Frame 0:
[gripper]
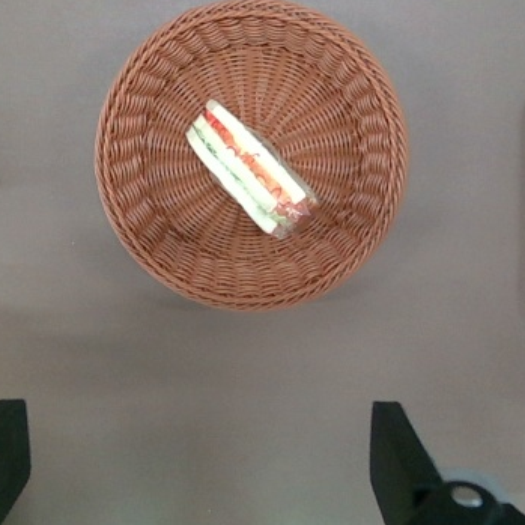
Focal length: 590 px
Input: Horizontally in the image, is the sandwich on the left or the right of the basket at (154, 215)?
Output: right
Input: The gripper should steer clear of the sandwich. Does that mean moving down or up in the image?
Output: down
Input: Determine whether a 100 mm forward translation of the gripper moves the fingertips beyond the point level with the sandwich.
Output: no
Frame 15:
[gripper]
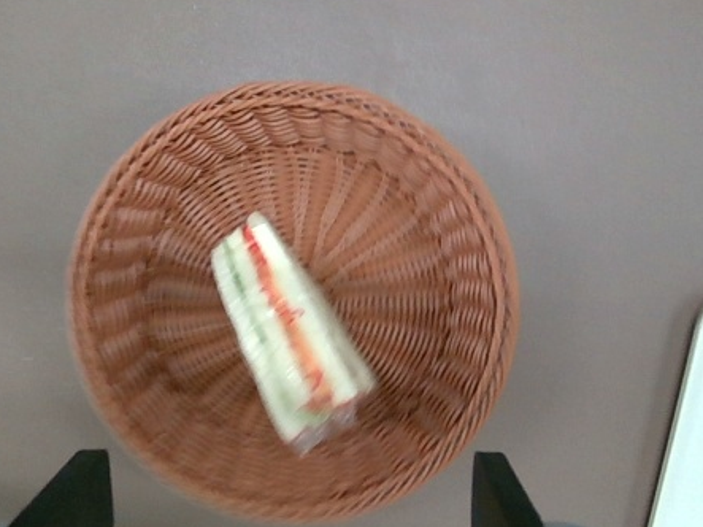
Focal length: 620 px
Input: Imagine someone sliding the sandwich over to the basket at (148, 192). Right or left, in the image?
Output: left
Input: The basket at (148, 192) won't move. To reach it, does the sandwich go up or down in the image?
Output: up
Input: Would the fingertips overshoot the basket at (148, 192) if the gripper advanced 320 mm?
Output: yes
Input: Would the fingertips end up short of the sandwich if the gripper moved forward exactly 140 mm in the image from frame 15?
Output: yes
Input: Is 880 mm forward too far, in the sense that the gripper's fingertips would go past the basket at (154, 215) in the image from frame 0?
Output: yes
